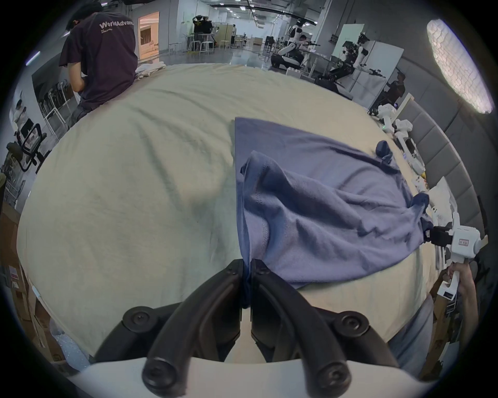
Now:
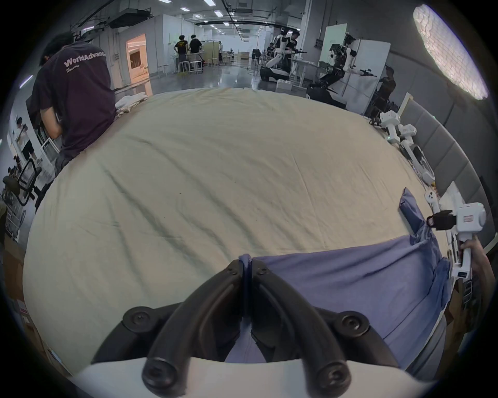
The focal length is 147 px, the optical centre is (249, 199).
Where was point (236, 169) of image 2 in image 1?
[247, 113]
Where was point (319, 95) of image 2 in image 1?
[326, 87]
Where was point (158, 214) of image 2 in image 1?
[185, 130]
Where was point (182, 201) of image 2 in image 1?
[205, 124]
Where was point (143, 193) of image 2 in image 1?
[172, 119]
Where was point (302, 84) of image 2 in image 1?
[311, 75]
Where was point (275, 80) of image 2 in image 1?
[285, 68]
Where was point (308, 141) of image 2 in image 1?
[305, 108]
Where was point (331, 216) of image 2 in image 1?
[318, 151]
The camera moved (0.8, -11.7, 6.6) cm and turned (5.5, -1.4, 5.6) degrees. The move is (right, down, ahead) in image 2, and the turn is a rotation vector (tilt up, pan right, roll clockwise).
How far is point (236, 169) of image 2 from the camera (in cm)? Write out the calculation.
Same point in image 1: (247, 113)
Lens distortion: too large to triangulate
Estimated depth ≈ 25.6 cm
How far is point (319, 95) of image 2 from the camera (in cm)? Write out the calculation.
Same point in image 1: (326, 87)
Lens distortion: too large to triangulate
Estimated depth ≈ 178.0 cm
